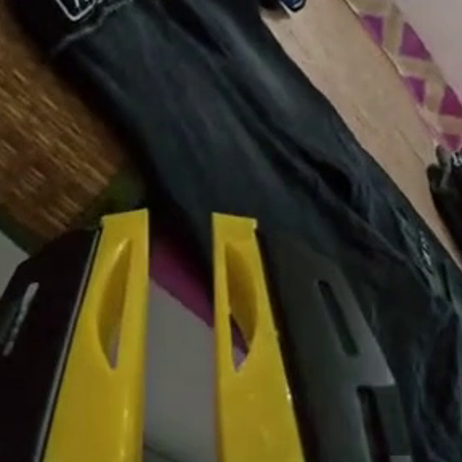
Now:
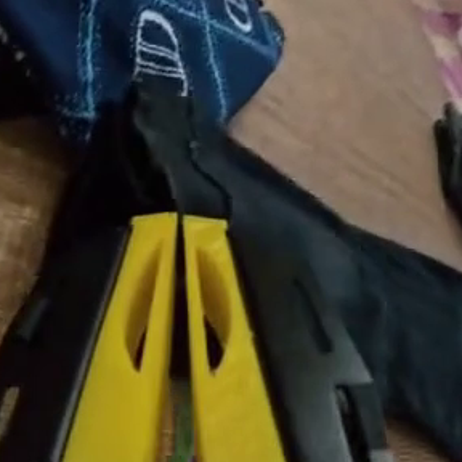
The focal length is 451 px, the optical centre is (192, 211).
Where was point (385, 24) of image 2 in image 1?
[390, 96]
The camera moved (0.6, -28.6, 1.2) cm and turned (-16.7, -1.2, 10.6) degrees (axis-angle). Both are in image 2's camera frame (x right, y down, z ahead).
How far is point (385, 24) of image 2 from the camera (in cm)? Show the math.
In image 1: (390, 96)
Lens distortion: too large to triangulate
Estimated depth ~ 100.4 cm
